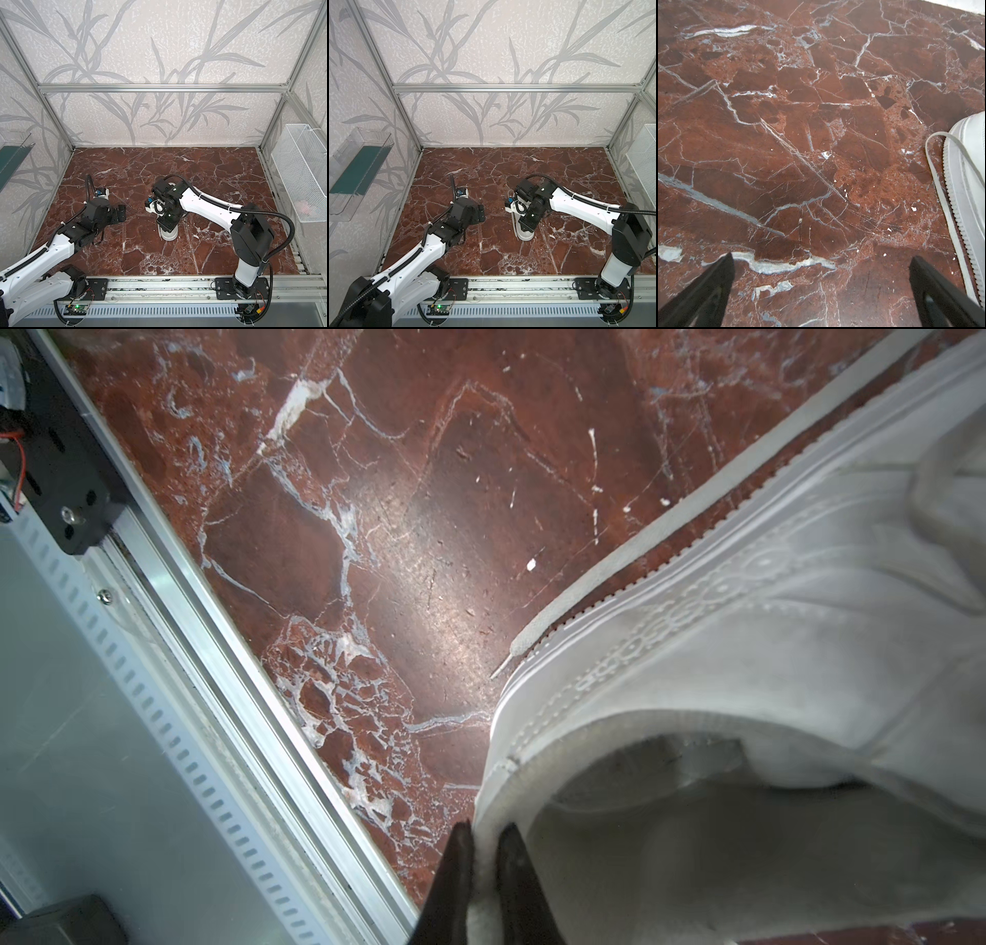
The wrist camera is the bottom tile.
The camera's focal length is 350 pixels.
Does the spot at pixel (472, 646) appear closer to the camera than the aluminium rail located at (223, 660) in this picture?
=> yes
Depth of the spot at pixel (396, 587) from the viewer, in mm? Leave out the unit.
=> 185
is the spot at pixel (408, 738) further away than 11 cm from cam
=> yes
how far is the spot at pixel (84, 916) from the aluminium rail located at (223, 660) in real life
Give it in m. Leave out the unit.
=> 0.359
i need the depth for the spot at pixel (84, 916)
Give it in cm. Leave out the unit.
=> 34.9
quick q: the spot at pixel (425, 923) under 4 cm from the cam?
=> no
